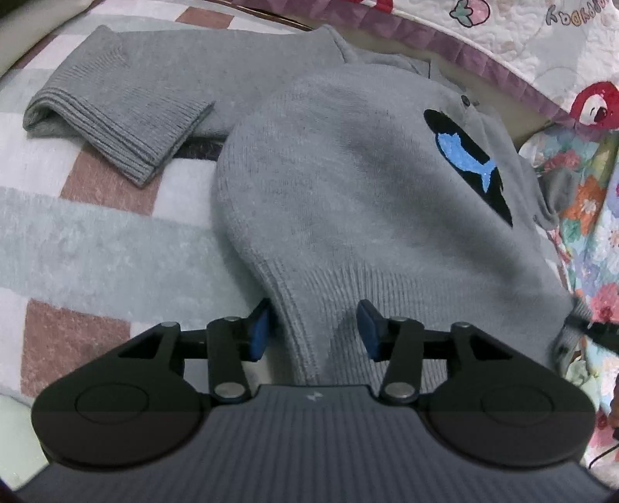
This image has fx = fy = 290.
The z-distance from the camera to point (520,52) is 35.4 cm.
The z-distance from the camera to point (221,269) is 16.3 cm.
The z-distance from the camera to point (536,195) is 56.7 cm.
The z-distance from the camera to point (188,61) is 21.0 cm.
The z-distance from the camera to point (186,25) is 23.5 cm.
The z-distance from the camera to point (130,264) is 14.1 cm.
